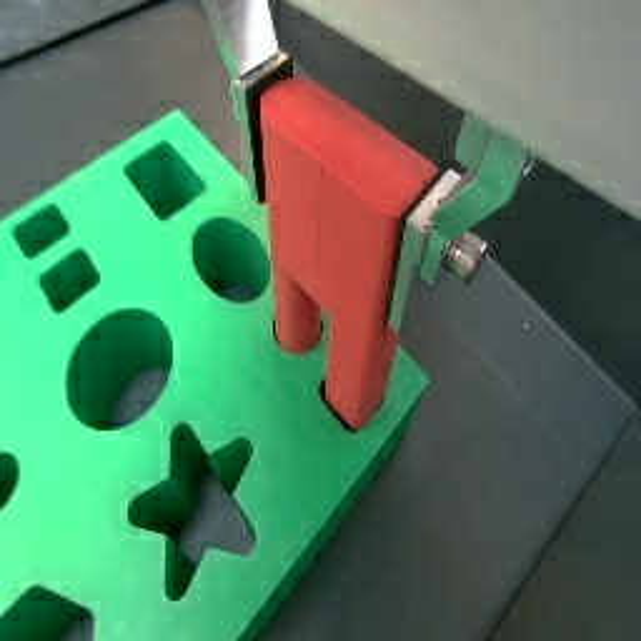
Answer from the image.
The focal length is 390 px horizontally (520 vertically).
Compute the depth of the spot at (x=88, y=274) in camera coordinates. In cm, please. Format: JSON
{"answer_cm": 24.4}
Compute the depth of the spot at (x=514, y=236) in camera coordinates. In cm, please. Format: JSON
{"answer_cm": 28.2}
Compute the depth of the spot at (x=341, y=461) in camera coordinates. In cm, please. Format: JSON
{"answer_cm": 18.2}
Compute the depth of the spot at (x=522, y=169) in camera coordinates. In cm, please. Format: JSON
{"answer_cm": 8.6}
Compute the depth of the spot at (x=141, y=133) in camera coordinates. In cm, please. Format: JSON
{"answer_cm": 27.8}
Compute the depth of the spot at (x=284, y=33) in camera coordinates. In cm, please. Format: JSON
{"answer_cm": 39.6}
